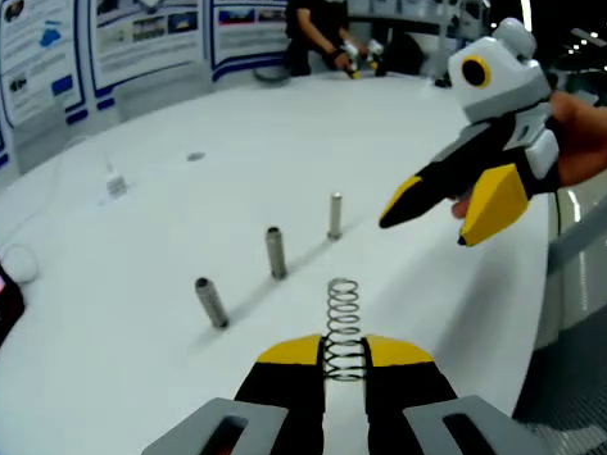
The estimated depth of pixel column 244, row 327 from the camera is 22 cm.
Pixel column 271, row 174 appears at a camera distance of 42 cm.
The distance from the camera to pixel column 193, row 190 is 40 cm.
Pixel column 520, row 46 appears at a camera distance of 12 cm.
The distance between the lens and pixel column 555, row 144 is 11 cm.
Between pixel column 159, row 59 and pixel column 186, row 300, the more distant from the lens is pixel column 159, row 59.
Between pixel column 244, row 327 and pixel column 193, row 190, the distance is 26 cm.
